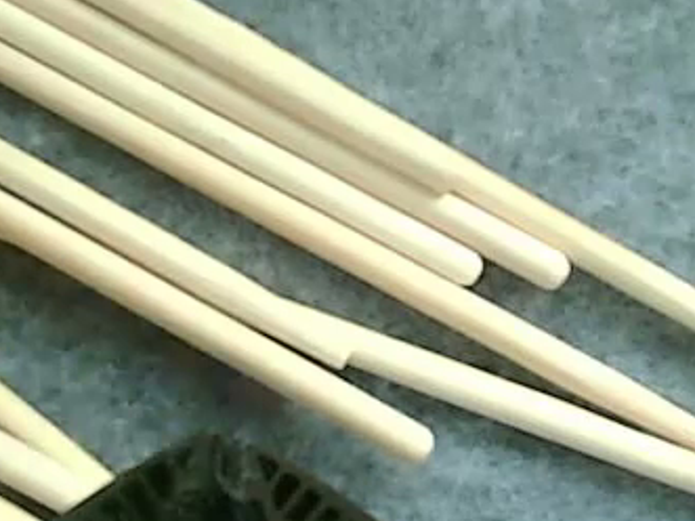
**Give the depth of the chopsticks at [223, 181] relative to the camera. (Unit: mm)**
137 mm.

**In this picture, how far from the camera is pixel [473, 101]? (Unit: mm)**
147 mm.

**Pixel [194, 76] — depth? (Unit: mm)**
138 mm.

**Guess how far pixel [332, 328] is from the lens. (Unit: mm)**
132 mm.

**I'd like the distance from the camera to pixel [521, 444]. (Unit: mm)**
138 mm.

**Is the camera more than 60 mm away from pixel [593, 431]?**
Yes.

